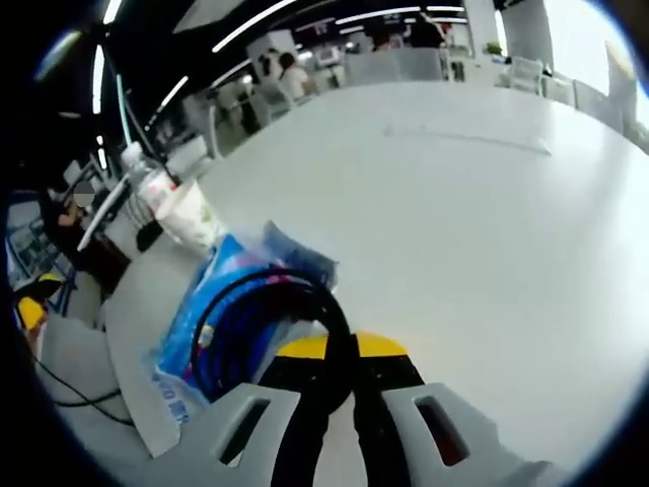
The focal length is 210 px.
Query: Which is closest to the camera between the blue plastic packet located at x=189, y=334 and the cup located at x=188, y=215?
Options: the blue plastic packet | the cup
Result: the blue plastic packet
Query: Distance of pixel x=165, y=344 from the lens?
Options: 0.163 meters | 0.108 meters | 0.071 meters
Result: 0.108 meters
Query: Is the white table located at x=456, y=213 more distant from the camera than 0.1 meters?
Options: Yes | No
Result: Yes
